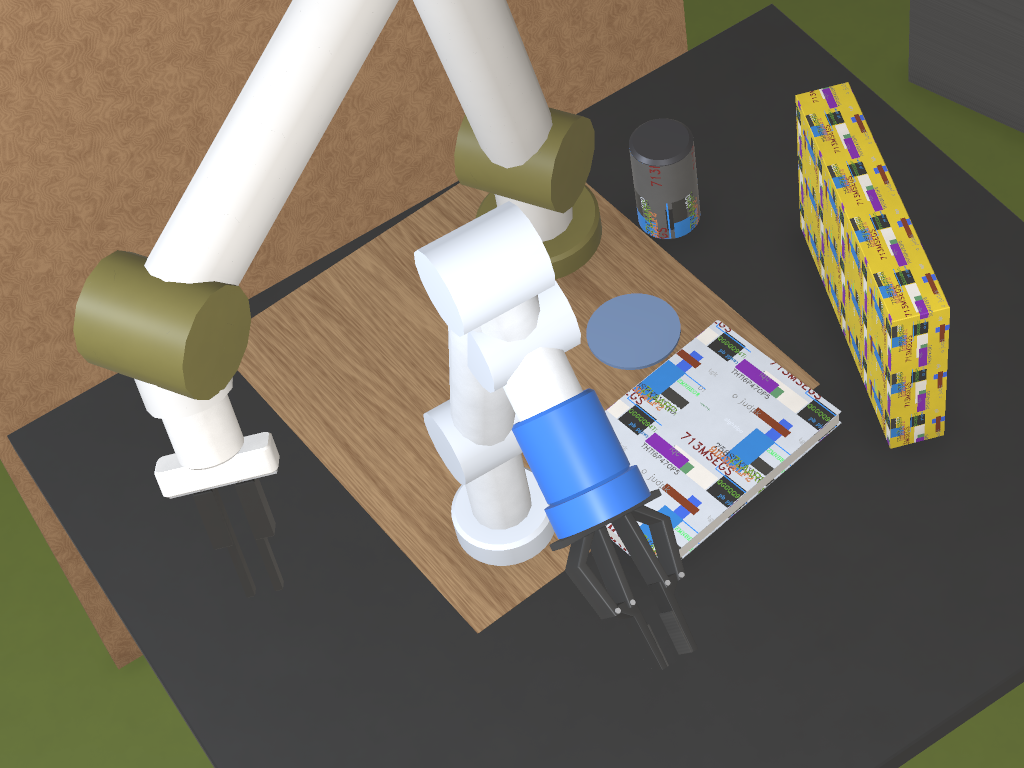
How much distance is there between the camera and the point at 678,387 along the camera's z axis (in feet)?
6.91

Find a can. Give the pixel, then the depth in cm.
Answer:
(665, 178), 216.8 cm

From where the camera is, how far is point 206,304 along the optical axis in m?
1.74

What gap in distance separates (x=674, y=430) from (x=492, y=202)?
1.161 ft

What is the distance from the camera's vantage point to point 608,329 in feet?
7.16

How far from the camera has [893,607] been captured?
1.95 m

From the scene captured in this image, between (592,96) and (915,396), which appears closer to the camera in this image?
(915,396)

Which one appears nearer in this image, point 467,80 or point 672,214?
point 467,80

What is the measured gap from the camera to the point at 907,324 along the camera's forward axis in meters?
1.91

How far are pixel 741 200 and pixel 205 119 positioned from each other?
60.0cm

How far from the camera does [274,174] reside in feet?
5.77

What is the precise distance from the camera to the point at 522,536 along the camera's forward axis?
6.577 feet

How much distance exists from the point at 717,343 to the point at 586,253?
0.614 feet

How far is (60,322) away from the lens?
244.3 cm

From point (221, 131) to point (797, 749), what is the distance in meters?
0.73

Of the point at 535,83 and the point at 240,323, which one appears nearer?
the point at 240,323

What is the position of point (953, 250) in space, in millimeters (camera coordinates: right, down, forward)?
(453, -137, 2189)

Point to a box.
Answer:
(872, 266)

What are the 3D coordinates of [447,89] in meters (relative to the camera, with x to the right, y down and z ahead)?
(-0.077, -0.352, 2.549)
